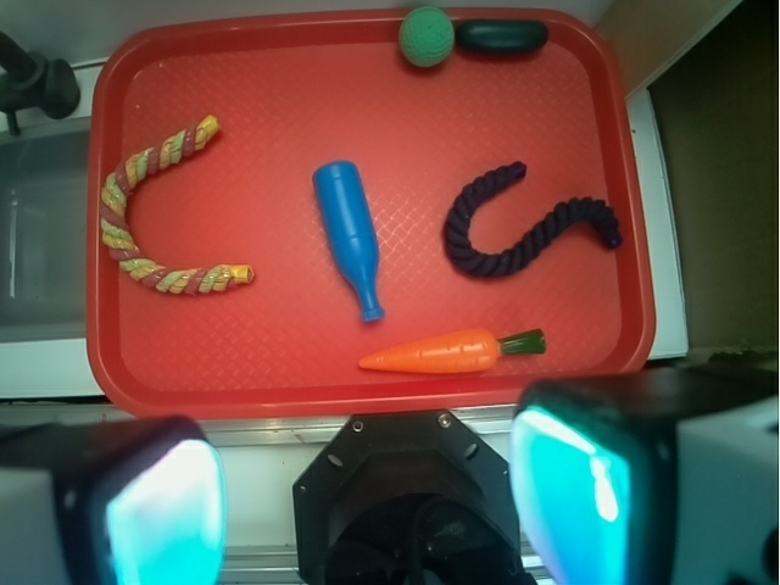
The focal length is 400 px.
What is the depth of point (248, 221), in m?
0.302
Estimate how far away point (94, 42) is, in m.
0.310
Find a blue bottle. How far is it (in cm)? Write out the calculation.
Pixel: (346, 239)
Edge pixels: (332, 162), (373, 320)
Apparent size = √((373 - 332)² + (320 - 162)²) = 163 px
Actual size ≈ 11.4 cm
Depth = focal length · actual size / apparent size = 400 · 11.4 / 163 = 28.0 cm
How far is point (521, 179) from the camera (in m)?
0.302
